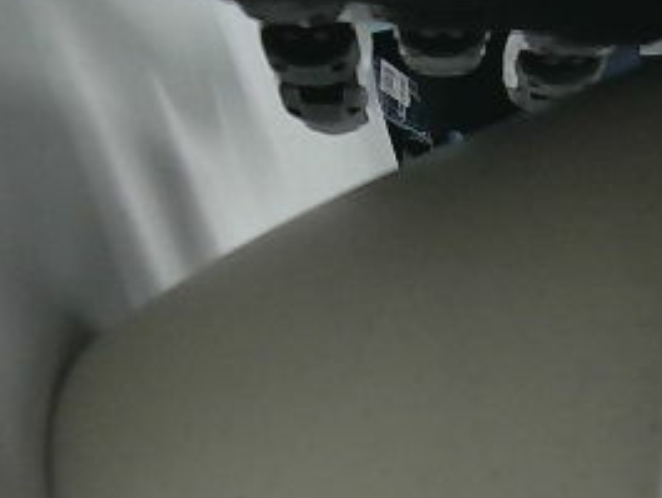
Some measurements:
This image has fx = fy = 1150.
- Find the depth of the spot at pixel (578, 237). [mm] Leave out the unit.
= 109
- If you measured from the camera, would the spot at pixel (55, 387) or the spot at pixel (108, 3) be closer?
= spot at pixel (55, 387)
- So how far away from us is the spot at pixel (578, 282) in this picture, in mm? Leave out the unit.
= 108
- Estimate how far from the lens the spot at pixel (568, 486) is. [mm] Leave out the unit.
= 107
